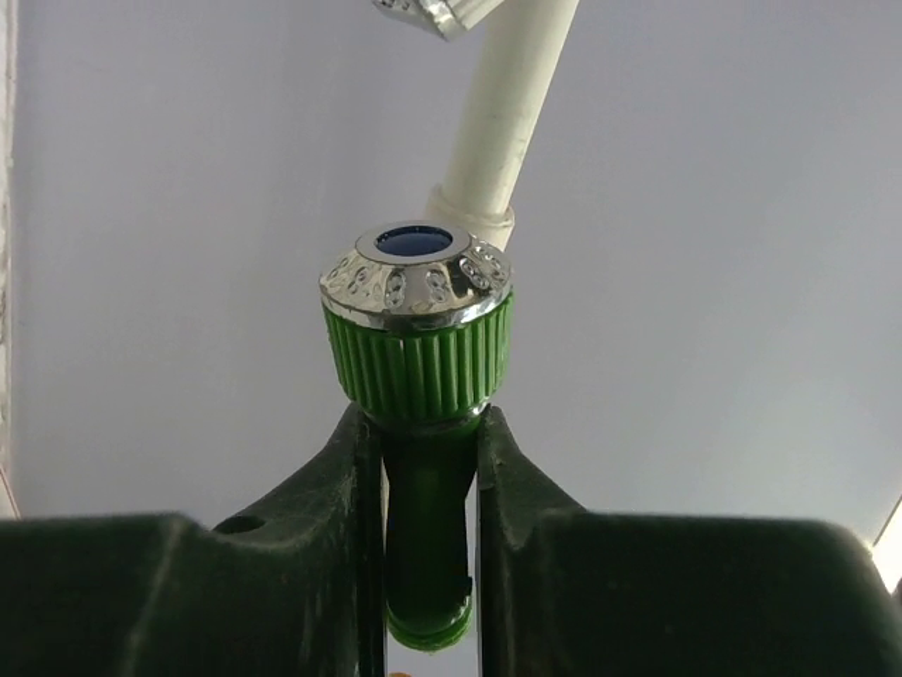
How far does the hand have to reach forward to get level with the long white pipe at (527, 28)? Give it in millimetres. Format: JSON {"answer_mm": 92}
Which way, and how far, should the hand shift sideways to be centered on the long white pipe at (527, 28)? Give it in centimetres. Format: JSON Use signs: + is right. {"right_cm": 3}
